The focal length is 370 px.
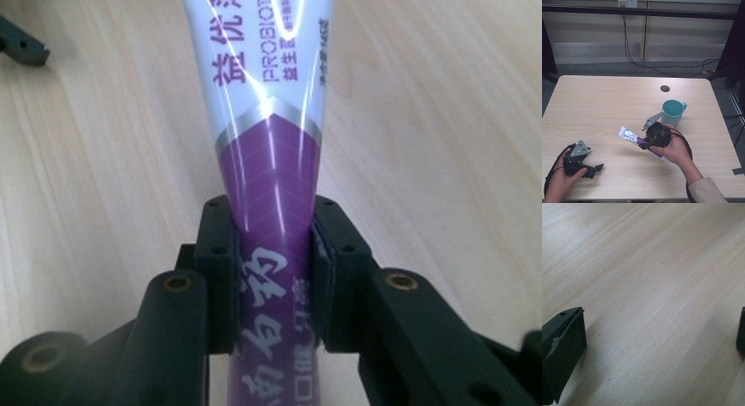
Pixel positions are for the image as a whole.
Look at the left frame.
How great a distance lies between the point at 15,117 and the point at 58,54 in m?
0.045

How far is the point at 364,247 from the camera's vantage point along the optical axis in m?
0.078

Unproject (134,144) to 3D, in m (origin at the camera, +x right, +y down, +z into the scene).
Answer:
(-0.070, -0.030, 0.184)

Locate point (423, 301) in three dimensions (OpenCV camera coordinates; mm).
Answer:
(27, 17, 68)

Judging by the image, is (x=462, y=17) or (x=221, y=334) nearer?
(x=221, y=334)

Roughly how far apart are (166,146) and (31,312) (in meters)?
0.098

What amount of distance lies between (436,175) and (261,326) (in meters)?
0.128

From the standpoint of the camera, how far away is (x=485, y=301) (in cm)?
16.1

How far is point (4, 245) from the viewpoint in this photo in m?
0.161

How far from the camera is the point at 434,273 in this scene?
0.538 feet

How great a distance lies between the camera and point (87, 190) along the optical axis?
0.175 m

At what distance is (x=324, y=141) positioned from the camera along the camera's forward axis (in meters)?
0.183

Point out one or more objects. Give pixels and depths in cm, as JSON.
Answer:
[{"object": "purple-and-white plastic toothpaste tube", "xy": [268, 160], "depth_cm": 7.9}]

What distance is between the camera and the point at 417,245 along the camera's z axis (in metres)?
0.167

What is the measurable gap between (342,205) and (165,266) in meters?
0.086

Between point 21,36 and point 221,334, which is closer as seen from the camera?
point 221,334

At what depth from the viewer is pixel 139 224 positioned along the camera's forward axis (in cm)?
17.1

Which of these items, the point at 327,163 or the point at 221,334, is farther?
the point at 327,163
